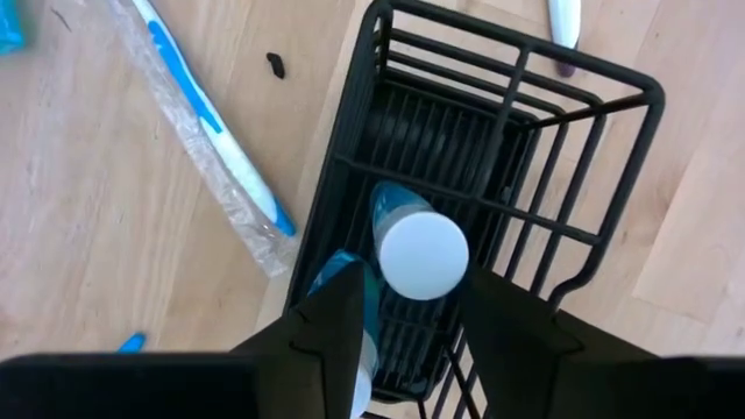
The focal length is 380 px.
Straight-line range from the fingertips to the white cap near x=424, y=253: 1.8 centimetres.
